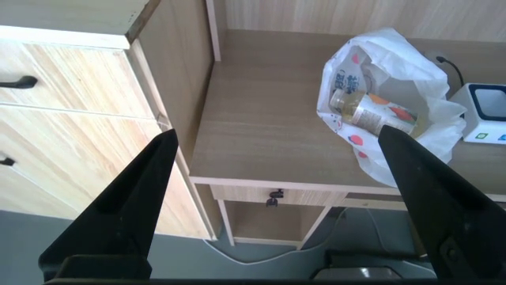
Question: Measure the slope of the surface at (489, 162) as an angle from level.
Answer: 0°.

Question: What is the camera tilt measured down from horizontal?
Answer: 55°.

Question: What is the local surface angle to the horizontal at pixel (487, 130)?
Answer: 77°.

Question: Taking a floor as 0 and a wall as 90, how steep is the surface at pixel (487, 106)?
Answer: 7°.

